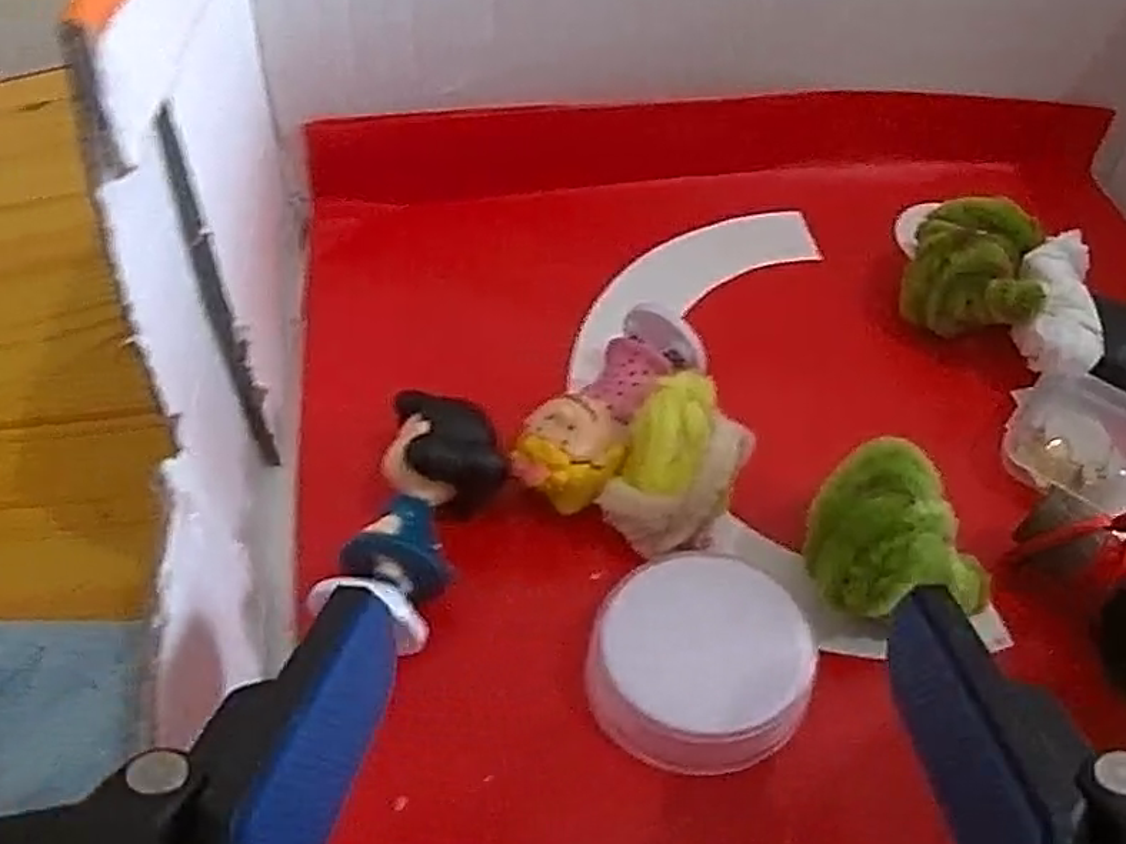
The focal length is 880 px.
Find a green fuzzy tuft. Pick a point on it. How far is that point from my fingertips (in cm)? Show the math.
Where the fingertips would meet: pixel (639, 600), depth ≈ 13.1 cm
Green fuzzy tuft: pixel (879, 531), depth ≈ 14.8 cm
Ahead = object depth − fingertip depth = 14.8 − 13.1 = 1.7 cm
Right of the fingertips ≈ 4.2 cm
Down from the fingertips ≈ -0.7 cm
Straight-line distance = √(ahead² + right² + down²) = √(1.7² + 4.2² + (-0.7)²) = 4.6 cm
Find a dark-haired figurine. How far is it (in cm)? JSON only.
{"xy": [442, 467], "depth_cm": 15.9}
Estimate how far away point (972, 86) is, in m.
0.249
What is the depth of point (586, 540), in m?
0.170
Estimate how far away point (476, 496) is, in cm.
16.4
